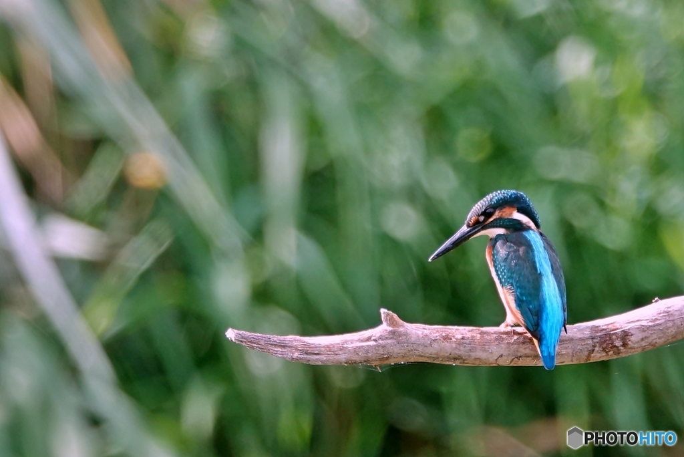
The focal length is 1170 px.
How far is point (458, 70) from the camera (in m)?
1.120
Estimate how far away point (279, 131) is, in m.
1.063
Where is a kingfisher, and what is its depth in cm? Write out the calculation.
Pixel: (520, 266)
Edges: (487, 196), (554, 365)
Size in the image = √((554 - 487)² + (365 - 196)²) = 182 px
Real size ≈ 12.5 cm
Depth = focal length · real size / size in the image = 1170 · 12.5 / 182 = 80.4 cm
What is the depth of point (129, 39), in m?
1.113
